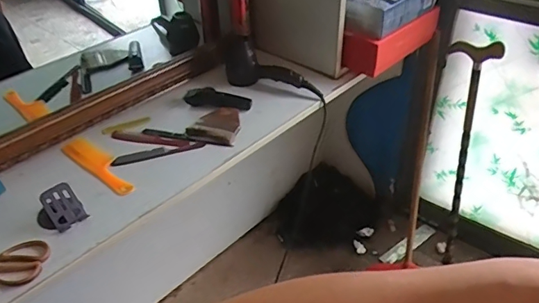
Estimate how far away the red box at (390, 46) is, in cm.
132.3
